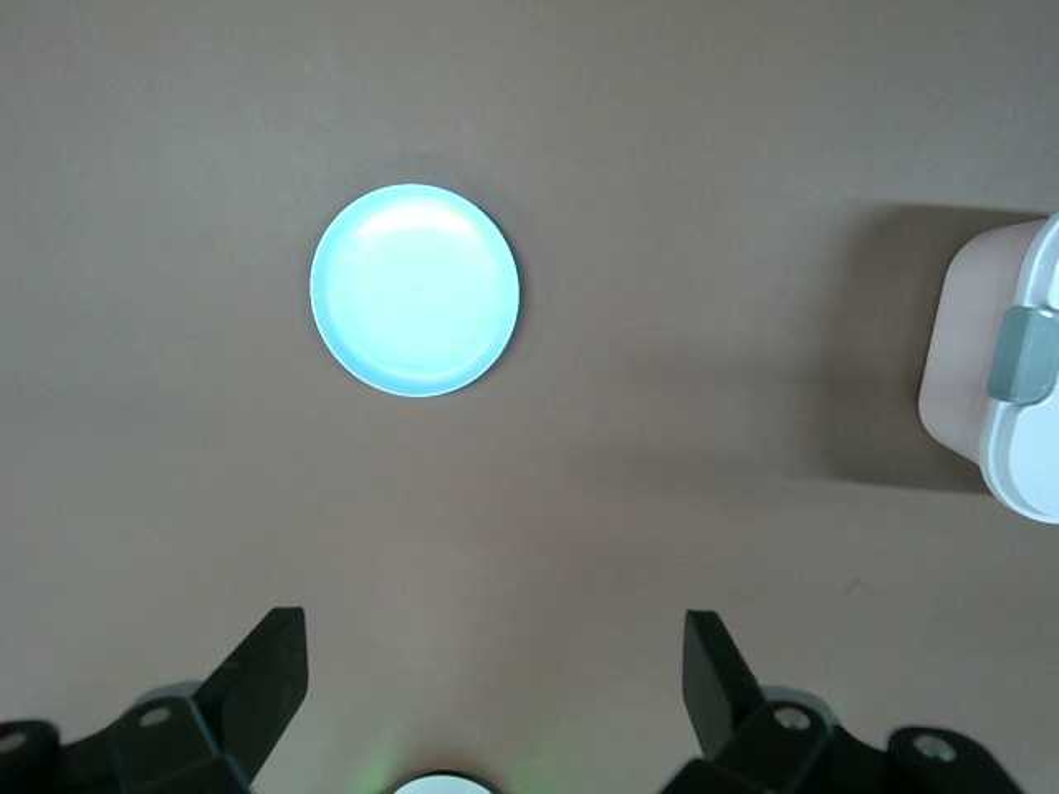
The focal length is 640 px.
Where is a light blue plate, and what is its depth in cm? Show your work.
Pixel: (414, 282)
Opposite edges: (339, 215), (491, 367)
Size in the image = sqrt((491 - 339)^2 + (367 - 215)^2) = 215 px
True size: about 18.8 cm
Depth = focal length * true size / size in the image = 640 * 18.8 / 215 = 56.0 cm
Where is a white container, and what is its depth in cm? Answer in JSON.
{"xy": [987, 397], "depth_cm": 46.8}
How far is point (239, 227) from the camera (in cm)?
57.5
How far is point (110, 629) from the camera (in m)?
0.666
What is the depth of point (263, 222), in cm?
57.4
